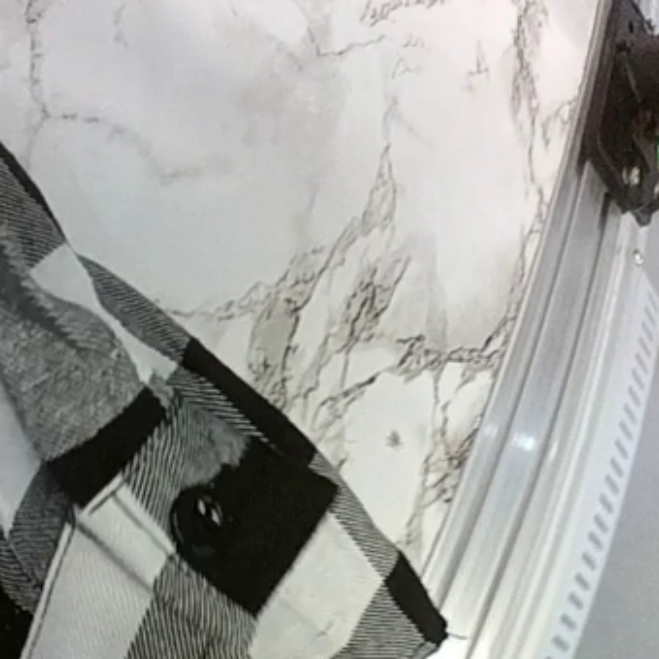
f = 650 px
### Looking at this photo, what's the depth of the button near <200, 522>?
140 mm

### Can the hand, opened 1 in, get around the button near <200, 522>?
Yep

